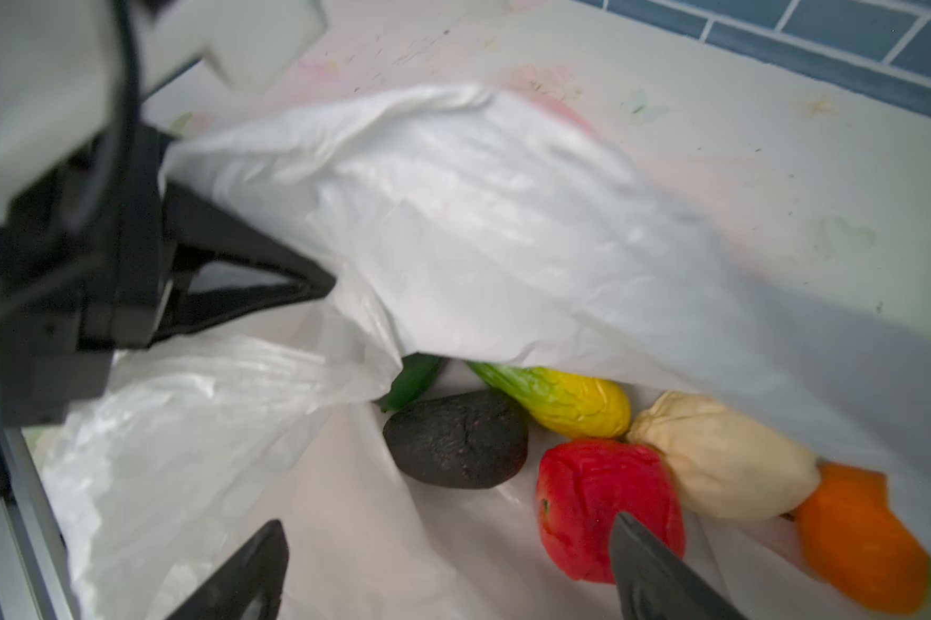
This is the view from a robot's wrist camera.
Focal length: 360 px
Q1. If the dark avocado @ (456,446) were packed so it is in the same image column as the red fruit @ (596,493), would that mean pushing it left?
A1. No.

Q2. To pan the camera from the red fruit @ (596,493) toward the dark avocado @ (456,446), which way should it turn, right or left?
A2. Left.

